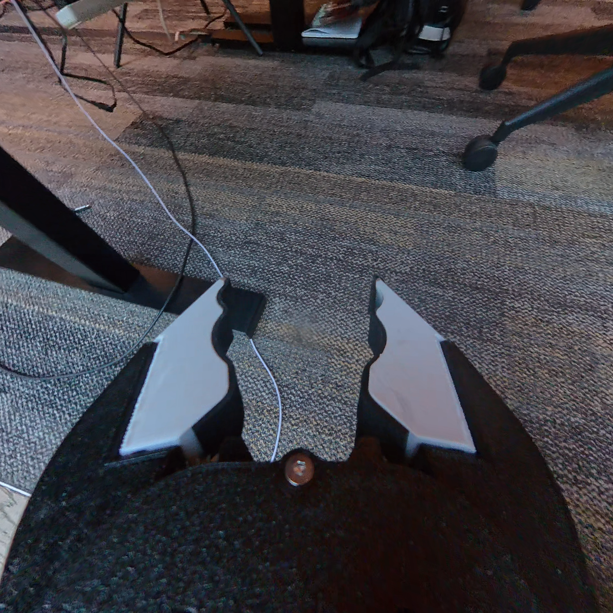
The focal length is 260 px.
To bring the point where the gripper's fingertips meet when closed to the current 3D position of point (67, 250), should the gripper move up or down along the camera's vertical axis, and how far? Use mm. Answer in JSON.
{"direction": "up", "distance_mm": 62}

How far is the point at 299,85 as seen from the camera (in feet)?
2.70

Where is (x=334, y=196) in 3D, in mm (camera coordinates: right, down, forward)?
(64, -250, 587)

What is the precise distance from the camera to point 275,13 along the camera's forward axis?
33.22 inches

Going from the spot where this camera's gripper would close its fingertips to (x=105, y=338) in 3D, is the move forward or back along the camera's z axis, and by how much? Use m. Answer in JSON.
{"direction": "forward", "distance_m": 0.292}

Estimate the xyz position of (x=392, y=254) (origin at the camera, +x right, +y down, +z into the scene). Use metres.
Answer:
(0.168, -0.101, 0.505)

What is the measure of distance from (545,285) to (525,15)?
1.28 meters

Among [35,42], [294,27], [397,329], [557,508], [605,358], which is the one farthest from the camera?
[35,42]

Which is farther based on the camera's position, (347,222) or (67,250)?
(347,222)

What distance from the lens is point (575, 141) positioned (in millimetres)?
638

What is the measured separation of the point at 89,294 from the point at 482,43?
1420 mm

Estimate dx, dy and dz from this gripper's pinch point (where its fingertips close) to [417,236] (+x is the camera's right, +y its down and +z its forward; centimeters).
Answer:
(22.7, -12.9, 37.1)

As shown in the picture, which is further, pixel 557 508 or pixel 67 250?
pixel 67 250

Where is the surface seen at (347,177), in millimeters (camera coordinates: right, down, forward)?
(99, -307, 614)

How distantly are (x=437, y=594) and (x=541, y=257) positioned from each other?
636 mm

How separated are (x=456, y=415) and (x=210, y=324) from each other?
8.5cm

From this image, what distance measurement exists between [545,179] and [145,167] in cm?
96.3

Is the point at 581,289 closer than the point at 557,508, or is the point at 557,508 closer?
the point at 557,508

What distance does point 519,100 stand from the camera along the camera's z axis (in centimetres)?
73.1

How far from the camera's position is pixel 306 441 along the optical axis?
36.0 centimetres

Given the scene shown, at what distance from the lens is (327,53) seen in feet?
3.00

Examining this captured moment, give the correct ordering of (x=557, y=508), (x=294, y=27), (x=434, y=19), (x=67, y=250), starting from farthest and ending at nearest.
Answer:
(x=294, y=27) → (x=434, y=19) → (x=67, y=250) → (x=557, y=508)

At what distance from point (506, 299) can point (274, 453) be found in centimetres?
45.8

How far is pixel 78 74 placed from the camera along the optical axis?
3.060 ft

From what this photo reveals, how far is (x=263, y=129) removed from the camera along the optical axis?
72.2 cm

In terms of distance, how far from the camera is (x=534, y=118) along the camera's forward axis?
52.3 cm

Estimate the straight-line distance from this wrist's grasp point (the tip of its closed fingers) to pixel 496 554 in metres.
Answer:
0.13
